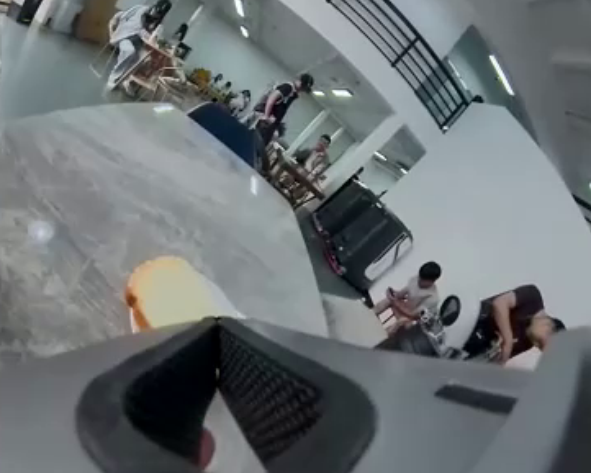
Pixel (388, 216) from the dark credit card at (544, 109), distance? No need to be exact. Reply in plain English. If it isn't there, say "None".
None

Do you have the bread in sight?
yep

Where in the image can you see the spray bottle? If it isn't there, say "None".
None

